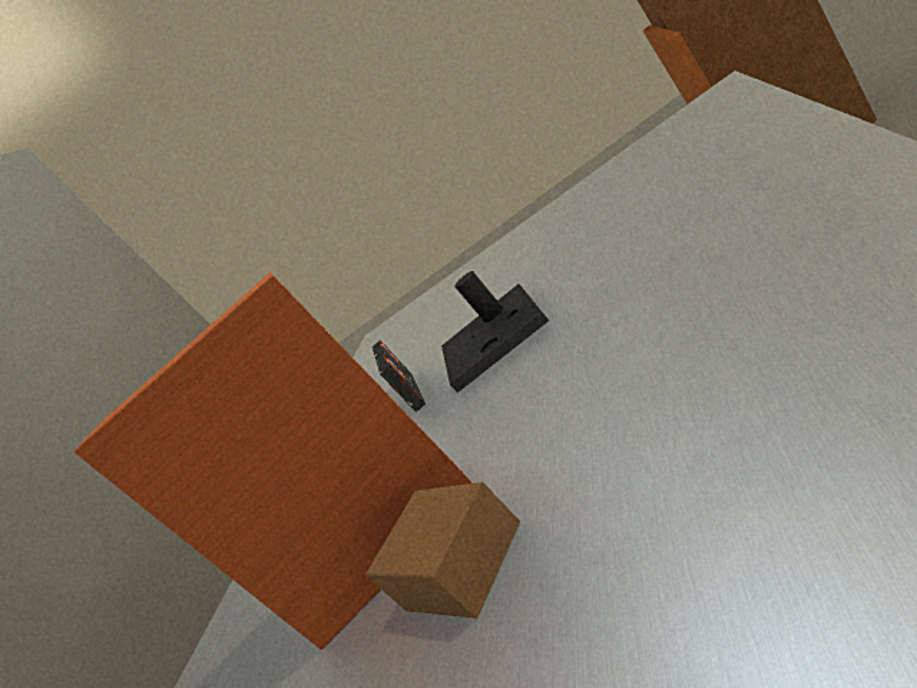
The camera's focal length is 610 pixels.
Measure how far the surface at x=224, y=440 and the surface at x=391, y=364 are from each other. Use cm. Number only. 25.1
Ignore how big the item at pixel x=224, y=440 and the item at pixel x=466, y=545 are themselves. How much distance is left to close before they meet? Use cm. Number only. 0.6
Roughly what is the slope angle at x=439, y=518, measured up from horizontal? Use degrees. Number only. 0
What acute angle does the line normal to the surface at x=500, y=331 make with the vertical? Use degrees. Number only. 2
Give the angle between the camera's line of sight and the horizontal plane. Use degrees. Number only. 18
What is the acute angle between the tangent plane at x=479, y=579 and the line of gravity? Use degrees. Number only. 0
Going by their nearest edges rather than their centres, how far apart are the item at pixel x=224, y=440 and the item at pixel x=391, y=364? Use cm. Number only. 13.4
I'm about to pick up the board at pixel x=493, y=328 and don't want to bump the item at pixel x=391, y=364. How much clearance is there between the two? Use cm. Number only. 3.6
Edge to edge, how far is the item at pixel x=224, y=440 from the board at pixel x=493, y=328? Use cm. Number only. 10.6
